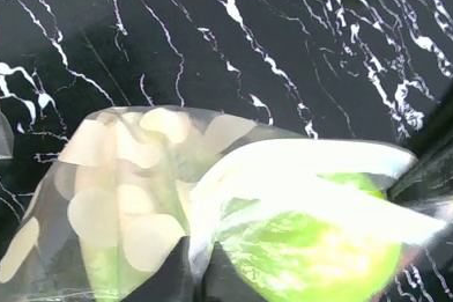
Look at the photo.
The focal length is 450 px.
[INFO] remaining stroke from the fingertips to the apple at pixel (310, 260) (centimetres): 0.6
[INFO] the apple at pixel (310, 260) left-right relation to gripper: right
